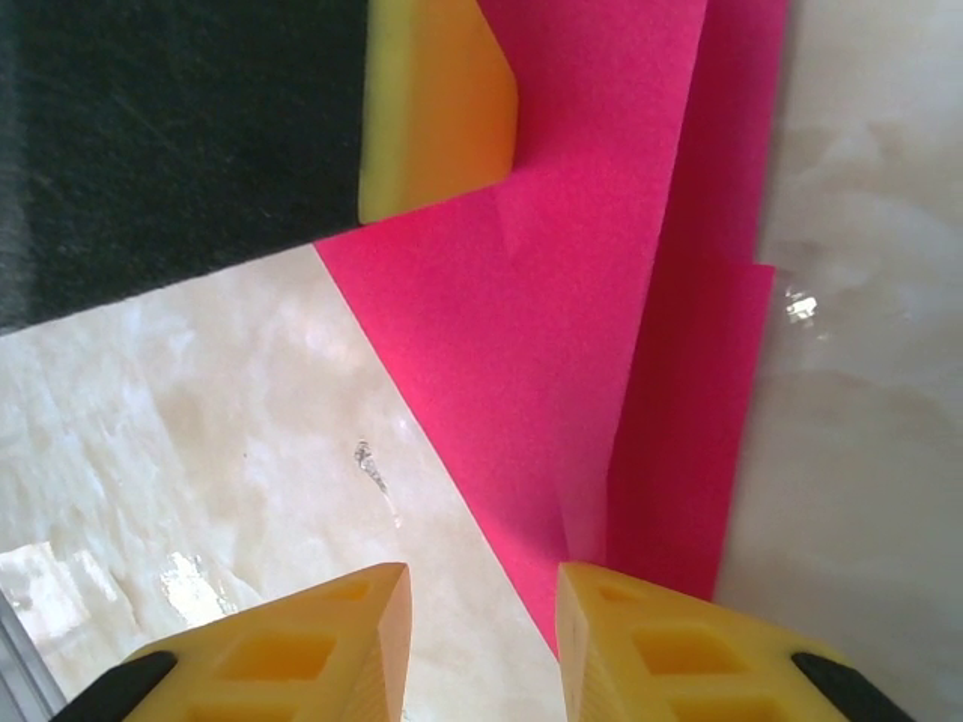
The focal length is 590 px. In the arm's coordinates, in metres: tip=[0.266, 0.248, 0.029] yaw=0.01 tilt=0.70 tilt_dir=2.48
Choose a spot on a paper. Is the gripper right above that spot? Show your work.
Paper: pixel (497, 300)
Where the gripper would land: (547, 551)
Gap right in the image: about -0.009 m
Gap up in the image: about 0.047 m
Image right, in the arm's axes = (cos(yaw), sin(yaw)) = (cos(0.01), sin(0.01)) = (1.000, 0.010)
Image up, in the arm's axes = (-sin(yaw), cos(yaw)) = (-0.010, 1.000)
Move = gap right * image right + gap up * image up = -0.009 * (1.000, 0.010) + 0.047 * (-0.010, 1.000) = (-0.009, 0.047) m
Goal = tip + move = (0.266, 0.248) + (-0.009, 0.047) = (0.257, 0.295) m
Distance to move = sqrt((-0.009)^2 + 0.047^2) = 0.048 m
Lined up (within 0.02 m)? 0.048 >= 0.02, so no
